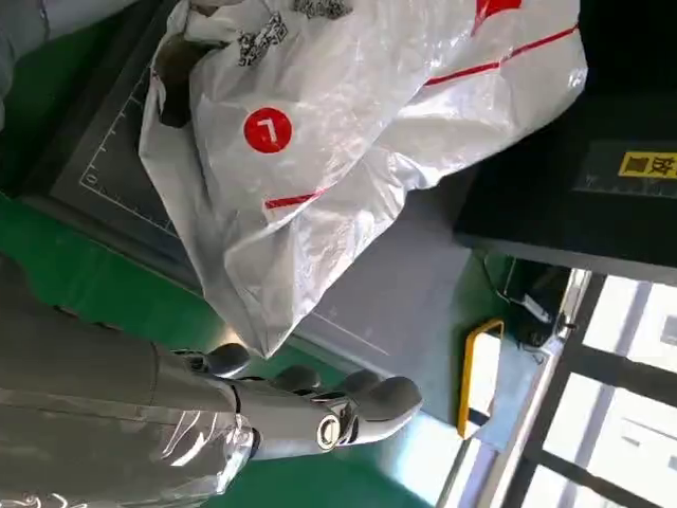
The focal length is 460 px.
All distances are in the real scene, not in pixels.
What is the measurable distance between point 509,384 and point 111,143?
1.901 ft

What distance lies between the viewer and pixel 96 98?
196 mm

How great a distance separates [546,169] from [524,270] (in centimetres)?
21.3

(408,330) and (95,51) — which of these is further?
(408,330)

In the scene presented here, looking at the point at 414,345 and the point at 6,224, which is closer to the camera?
the point at 6,224

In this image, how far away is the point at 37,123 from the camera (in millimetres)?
203

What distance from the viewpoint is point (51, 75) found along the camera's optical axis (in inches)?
8.01

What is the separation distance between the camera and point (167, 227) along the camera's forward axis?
0.226 metres

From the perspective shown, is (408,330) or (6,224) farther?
(408,330)

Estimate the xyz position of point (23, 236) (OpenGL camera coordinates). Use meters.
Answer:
(-0.162, 0.009, -0.222)

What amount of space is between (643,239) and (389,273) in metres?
0.172

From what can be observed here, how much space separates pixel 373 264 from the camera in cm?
34.7

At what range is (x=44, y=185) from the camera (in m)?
0.187

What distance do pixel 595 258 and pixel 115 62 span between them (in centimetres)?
32.8

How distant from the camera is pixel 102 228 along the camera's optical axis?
0.206 meters

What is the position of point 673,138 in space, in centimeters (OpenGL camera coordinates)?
(23.2, 8.1, -33.6)

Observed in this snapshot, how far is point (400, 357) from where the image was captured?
0.392 meters

